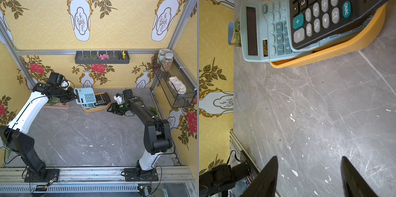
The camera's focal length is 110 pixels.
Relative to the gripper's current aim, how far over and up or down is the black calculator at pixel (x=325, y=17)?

Right 0.024 m / up 0.114 m

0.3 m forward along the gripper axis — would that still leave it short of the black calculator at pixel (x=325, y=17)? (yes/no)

No

